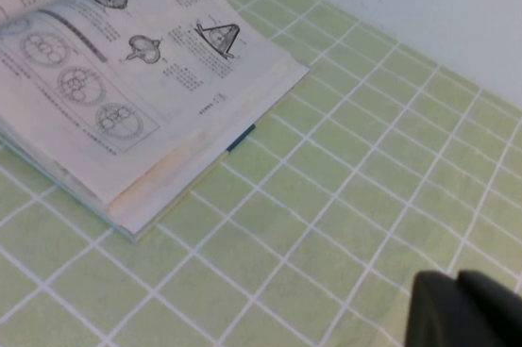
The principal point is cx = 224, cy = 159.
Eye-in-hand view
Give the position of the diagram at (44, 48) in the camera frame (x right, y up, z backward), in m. (-0.128, 0.079, -0.409)
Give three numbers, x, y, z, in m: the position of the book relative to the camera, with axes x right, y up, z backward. (-0.096, 0.081, -0.431)
